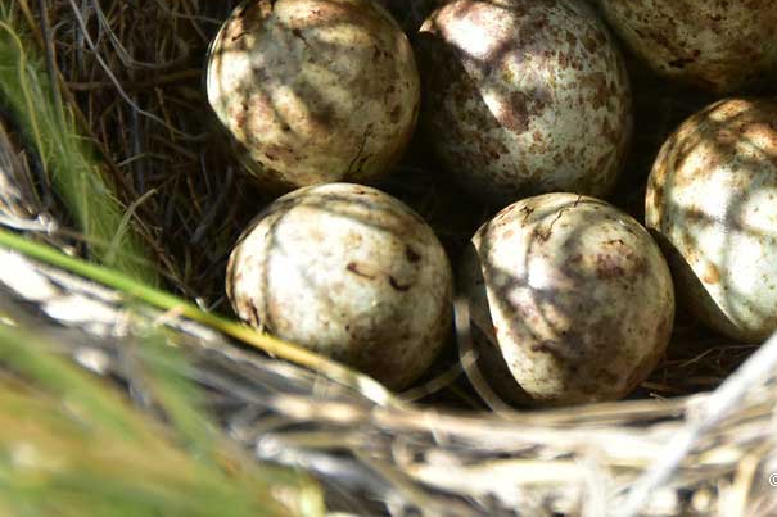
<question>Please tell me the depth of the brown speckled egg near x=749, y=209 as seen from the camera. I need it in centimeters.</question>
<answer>12.8 cm</answer>
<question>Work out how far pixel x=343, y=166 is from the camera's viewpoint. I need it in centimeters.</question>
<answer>13.1 cm</answer>
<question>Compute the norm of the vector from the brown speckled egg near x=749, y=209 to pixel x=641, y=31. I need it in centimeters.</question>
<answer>2.0 cm</answer>
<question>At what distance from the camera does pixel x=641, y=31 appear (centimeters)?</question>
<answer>13.9 cm</answer>
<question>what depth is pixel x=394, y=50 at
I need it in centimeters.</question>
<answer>13.2 cm</answer>
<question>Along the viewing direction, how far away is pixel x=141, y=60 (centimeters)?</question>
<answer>13.8 cm</answer>
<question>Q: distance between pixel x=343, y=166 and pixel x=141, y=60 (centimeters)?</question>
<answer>2.0 cm</answer>
